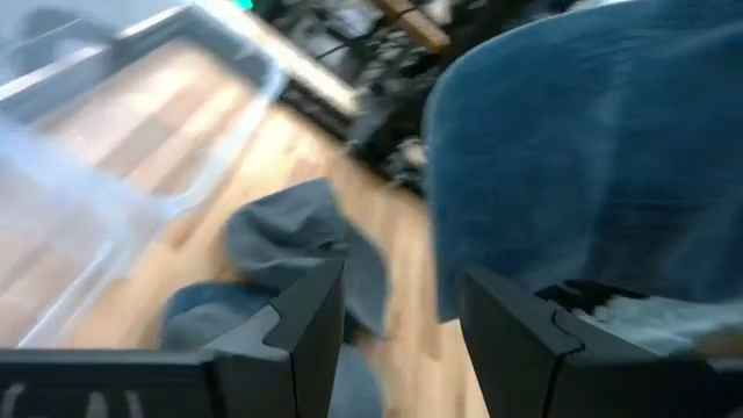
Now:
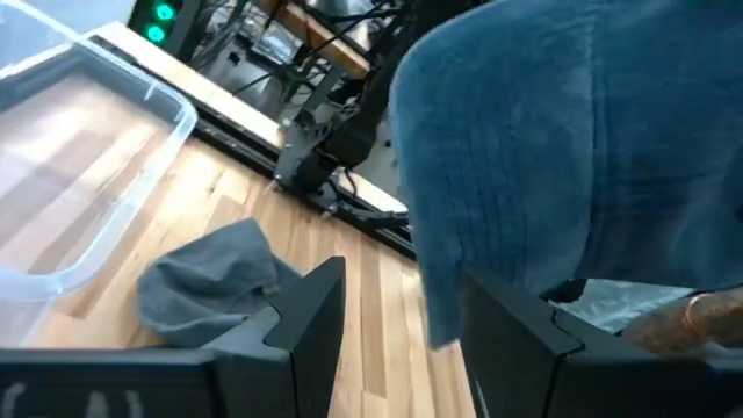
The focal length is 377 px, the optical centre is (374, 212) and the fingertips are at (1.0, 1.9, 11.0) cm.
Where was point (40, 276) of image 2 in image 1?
[158, 199]
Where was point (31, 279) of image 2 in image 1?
[153, 200]
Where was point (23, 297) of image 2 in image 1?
[145, 215]
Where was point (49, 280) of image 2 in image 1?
[167, 202]
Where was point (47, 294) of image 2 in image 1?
[165, 213]
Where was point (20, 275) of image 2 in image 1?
[143, 196]
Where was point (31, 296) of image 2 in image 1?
[152, 214]
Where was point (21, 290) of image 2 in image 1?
[143, 209]
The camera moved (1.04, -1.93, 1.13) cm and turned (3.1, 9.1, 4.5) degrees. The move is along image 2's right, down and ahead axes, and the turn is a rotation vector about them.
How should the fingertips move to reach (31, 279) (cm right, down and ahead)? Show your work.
Same point in image 1: (153, 200)
Lens distortion: small
Corrected for the turn = (153, 200) rotated by (-3.1, -9.1, -4.5) degrees = (64, 242)
Parallax in y = 242 - 279 = -37 px
Pixels from centre = 242 - 212 = 30 px
Depth = (focal length * move down - pixels from centre * move ahead) / parallax = (377 * (-1.93) - 30 * 1.13) / (-37) = (-727.61 - 33.9) / (-37) = -761.51 / (-37) = 20.6 cm
Right of the camera ≈ -19.0 cm
Down from the camera ≈ 3.7 cm
From the fingertips = (right, down, depth) - fingertips = (-19.0, 3.7, 20.6) - (1.0, 1.9, 11.0) = (-20.0, 1.8, 9.6) cm
Is that point where the fingertips would close? no
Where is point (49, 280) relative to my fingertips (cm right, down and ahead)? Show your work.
Same point in image 1: (167, 202)
Lens distortion: small
Corrected for the turn = (167, 202) rotated by (-3.1, -9.1, -4.5) degrees = (81, 243)
Parallax in y = 243 - 280 = -37 px
Pixels from centre = 243 - 212 = 31 px
Depth = (focal length * move down - pixels from centre * move ahead) / parallax = (377 * (-1.93) - 31 * 1.13) / (-37) = (-727.61 - 35.03) / (-37) = -762.64 / (-37) = 20.6 cm
Right of the camera ≈ -18.0 cm
Down from the camera ≈ 3.8 cm
From the fingertips = (right, down, depth) - fingertips = (-18.0, 3.8, 20.6) - (1.0, 1.9, 11.0) = (-19.0, 1.9, 9.6) cm
Is that point where the fingertips would close? no
